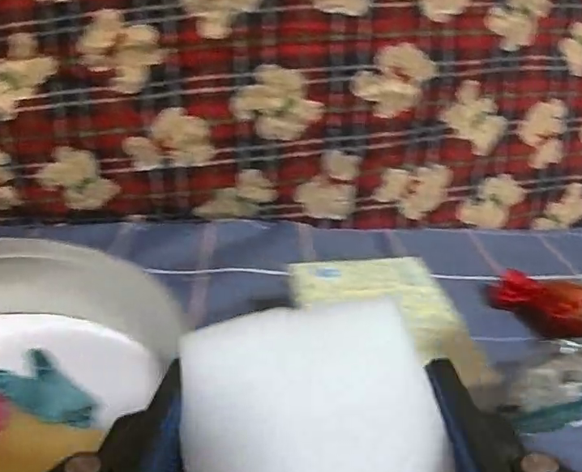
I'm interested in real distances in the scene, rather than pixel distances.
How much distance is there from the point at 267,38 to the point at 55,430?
1.140 feet

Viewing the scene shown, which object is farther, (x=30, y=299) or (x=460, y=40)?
(x=460, y=40)

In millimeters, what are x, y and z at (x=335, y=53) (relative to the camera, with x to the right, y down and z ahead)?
(39, -164, 423)

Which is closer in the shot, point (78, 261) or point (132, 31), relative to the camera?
point (78, 261)

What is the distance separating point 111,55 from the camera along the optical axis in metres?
0.392

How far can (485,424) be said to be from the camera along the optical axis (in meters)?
0.086

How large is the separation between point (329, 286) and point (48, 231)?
317mm

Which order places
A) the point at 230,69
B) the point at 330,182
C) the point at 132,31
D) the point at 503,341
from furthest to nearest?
the point at 330,182 > the point at 230,69 > the point at 132,31 > the point at 503,341

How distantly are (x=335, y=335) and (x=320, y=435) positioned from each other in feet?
0.079

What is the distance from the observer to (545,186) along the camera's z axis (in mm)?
524

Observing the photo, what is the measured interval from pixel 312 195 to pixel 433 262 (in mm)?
137

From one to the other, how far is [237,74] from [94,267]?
0.719 ft

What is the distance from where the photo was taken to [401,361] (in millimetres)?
102

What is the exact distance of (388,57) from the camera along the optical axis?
0.431 metres

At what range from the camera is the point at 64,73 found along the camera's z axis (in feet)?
1.289

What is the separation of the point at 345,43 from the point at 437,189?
18.9 centimetres

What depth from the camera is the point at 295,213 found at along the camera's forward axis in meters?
0.507

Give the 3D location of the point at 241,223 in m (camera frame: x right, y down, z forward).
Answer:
(-0.049, -0.013, 0.489)

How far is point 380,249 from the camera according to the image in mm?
469

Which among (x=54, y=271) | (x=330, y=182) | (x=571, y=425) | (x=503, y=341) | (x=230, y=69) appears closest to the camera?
(x=571, y=425)

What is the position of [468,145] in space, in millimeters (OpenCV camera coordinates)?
(187, -96, 493)

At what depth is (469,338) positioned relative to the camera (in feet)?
0.817

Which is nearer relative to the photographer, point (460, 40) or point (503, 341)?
point (503, 341)
